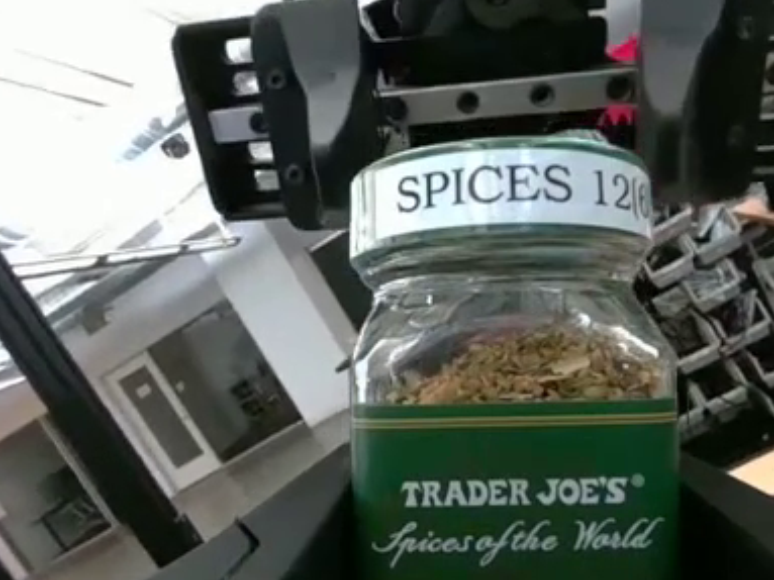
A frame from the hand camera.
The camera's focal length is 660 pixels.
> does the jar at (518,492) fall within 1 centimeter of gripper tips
No.
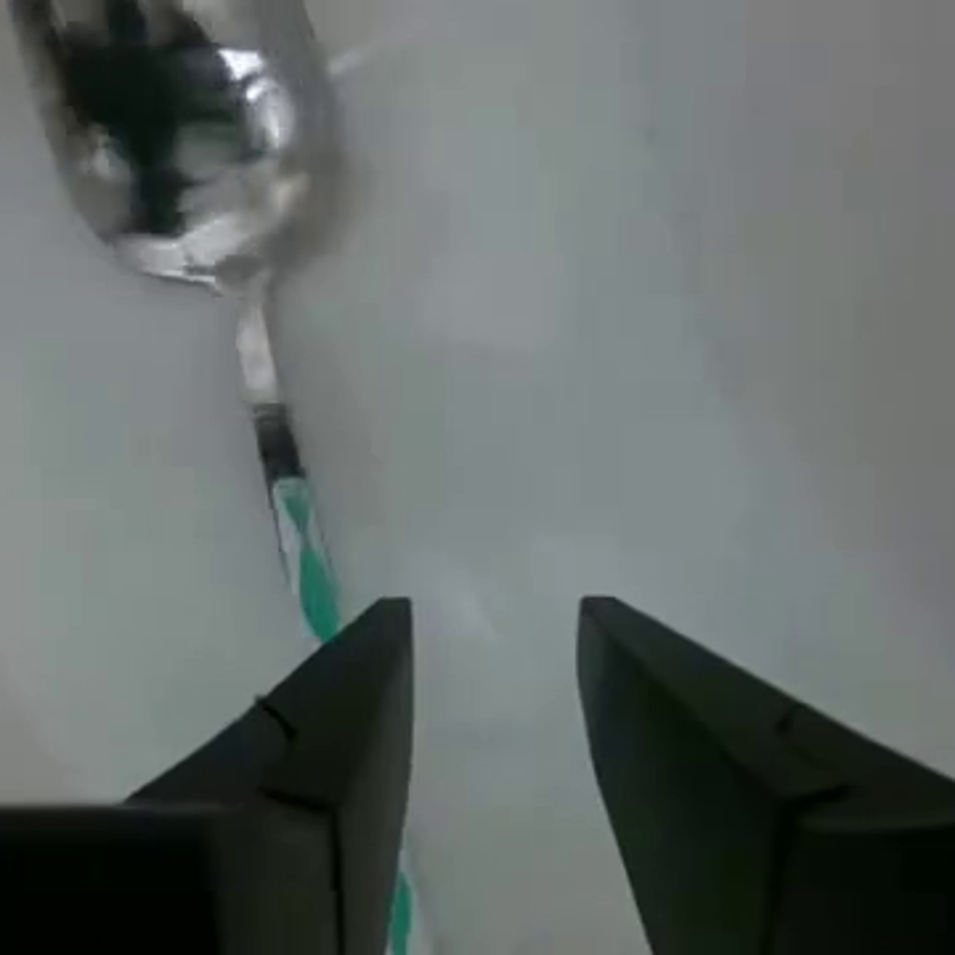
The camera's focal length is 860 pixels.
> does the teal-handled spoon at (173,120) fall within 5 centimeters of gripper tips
No.
